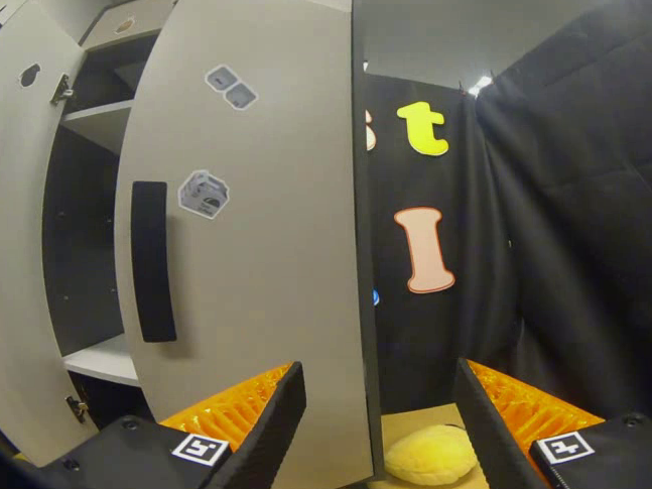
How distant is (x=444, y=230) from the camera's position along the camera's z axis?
1010 millimetres

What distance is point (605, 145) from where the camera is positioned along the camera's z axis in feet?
1.856

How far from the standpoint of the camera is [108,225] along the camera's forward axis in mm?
596

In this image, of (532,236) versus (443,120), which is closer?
(532,236)

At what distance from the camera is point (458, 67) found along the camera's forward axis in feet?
4.351

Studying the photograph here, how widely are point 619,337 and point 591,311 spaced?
0.129 meters

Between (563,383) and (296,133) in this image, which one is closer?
(296,133)

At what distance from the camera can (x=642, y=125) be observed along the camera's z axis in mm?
430

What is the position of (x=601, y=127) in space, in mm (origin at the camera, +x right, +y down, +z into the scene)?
(715, -351, 566)

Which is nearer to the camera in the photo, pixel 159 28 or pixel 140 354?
pixel 140 354

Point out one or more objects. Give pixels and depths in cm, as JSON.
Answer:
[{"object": "yellow plush toy", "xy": [430, 456], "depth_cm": 43.8}]

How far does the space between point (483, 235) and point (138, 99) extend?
1.068 meters

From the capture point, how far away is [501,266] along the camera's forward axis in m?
0.987

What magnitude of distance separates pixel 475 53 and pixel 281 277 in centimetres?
171.5

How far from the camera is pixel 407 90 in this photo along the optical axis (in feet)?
3.636

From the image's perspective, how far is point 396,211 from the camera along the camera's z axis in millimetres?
998

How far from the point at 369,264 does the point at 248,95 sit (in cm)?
26.4

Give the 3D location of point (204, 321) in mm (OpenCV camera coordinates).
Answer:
(-131, 91, 316)
